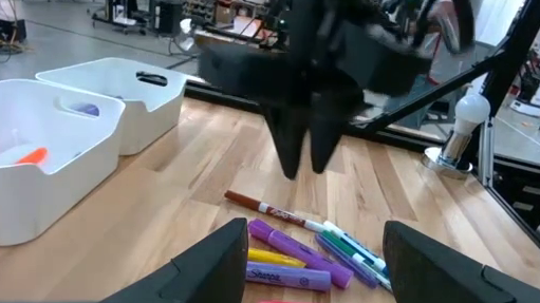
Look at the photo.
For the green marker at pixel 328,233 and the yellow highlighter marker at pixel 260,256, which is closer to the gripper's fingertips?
yellow highlighter marker

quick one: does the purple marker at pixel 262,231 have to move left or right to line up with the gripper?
right

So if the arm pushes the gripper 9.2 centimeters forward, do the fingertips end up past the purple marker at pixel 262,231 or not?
No

